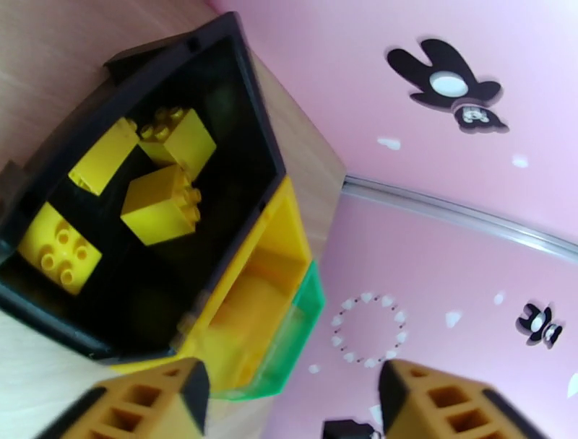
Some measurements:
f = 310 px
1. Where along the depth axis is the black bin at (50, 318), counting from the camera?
0.104 metres
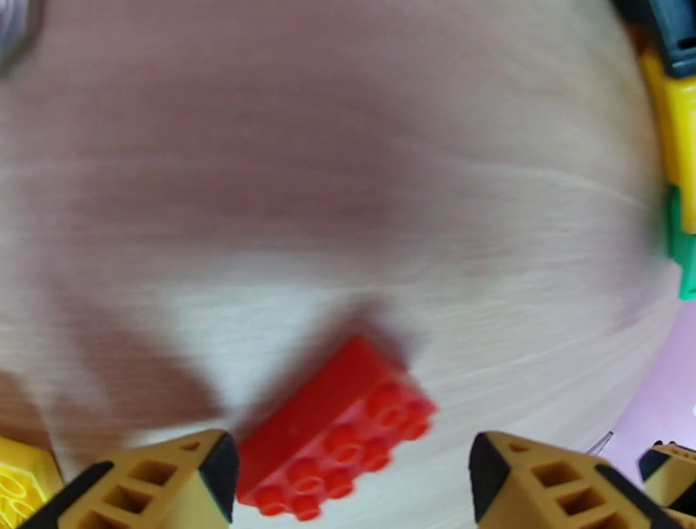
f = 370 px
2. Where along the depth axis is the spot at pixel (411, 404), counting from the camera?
0.098 metres
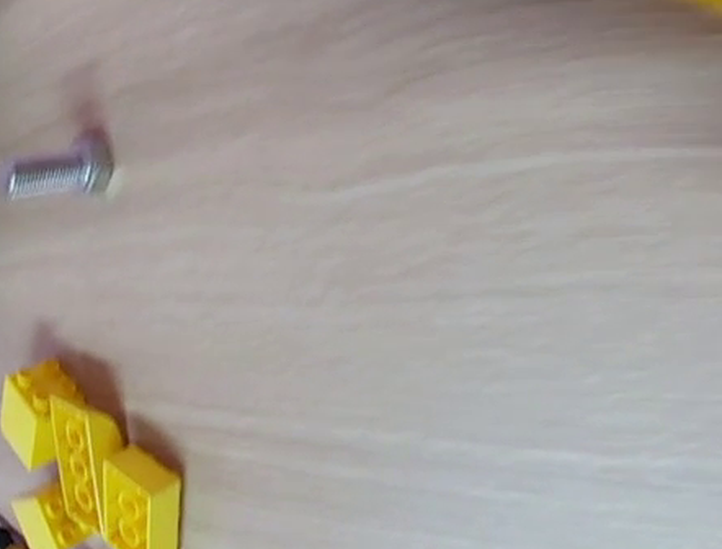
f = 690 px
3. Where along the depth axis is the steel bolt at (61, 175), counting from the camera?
0.258 metres
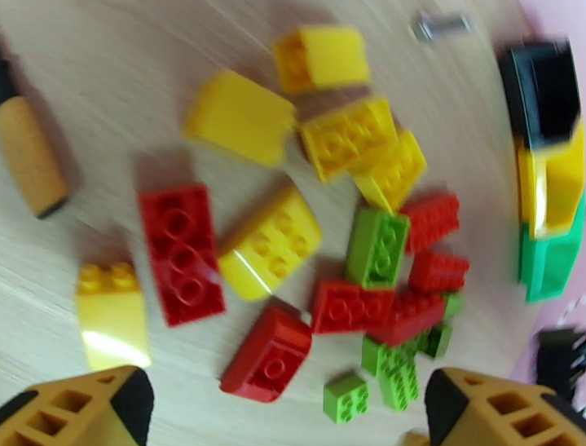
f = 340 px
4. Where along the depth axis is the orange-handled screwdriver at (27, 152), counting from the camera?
0.104 metres
